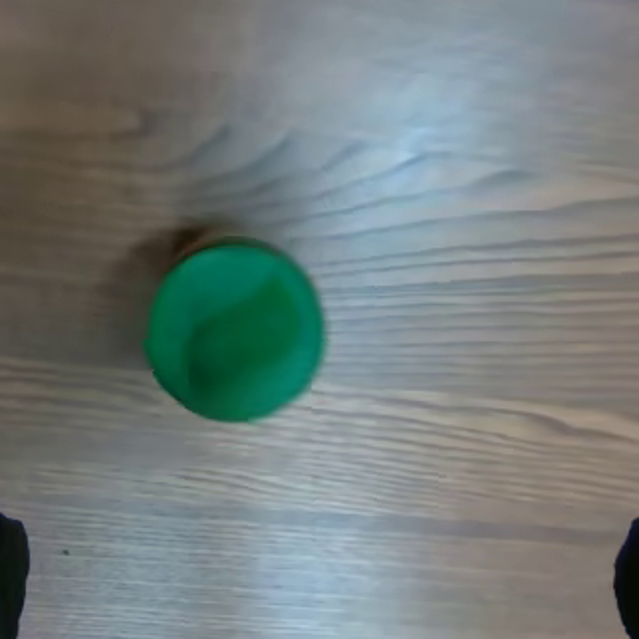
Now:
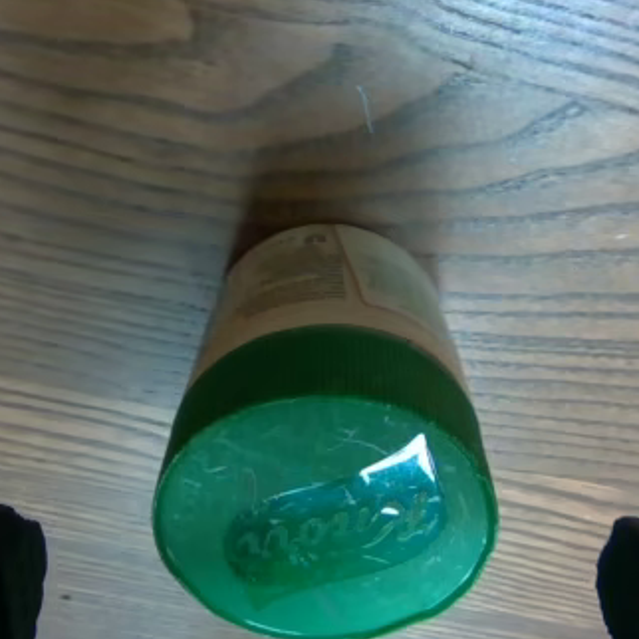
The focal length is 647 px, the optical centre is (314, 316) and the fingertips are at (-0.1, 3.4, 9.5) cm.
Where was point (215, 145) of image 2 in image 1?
[157, 186]
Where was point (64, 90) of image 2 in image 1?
[63, 162]
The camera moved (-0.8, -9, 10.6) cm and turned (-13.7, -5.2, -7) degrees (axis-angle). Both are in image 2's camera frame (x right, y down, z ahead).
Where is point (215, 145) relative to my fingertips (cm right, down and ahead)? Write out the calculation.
Match in image 1: (157, 186)
Lens distortion: small
With the camera's turn undone = (157, 186) rotated by (13.7, 5.2, 7) degrees = (235, 1)
Parallax in y = 1 - 145 = -144 px
Pixels from centre = 1 - 316 = -315 px
Depth = (focal length × move down - pixels from centre × move ahead) / parallax = (647 × (-9) - (-315) × 10.6) / (-144) = (-5823 - (-3339)) / (-144) = -2484 / (-144) = 17.2 cm
Right of the camera = (x - centre x) × depth / focal length = (215 - 314) × 17.2 / 647 = -2.6 cm
Down from the camera = (y - centre y) × depth / focal length = (145 - 316) × 17.2 / 647 = -4.5 cm
From the fingertips = (right, down, depth) - fingertips = (-2.6, -4.5, 17.2) - (-0.1, 3.4, 9.5) = (-2.5, -7.9, 7.7) cm
Is that point where the fingertips would close? no
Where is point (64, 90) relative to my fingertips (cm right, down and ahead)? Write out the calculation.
Match in image 1: (63, 162)
Lens distortion: small
With the camera's turn undone = (63, 162) rotated by (13.7, 5.2, 7) degrees = (139, -36)
Parallax in y = -36 - 90 = -126 px
Pixels from centre = -36 - 316 = -352 px
Depth = (focal length × move down - pixels from centre × move ahead) / parallax = (647 × (-9) - (-352) × 10.6) / (-126) = (-5823 - (-3731.2)) / (-126) = -2091.8 / (-126) = 16.6 cm
Right of the camera = (x - centre x) × depth / focal length = (64 - 314) × 16.6 / 647 = -6.4 cm
Down from the camera = (y - centre y) × depth / focal length = (90 - 316) × 16.6 / 647 = -5.8 cm
From the fingertips = (right, down, depth) - fingertips = (-6.4, -5.8, 16.6) - (-0.1, 3.4, 9.5) = (-6.3, -9.2, 7.1) cm
Is that point where the fingertips would close? no
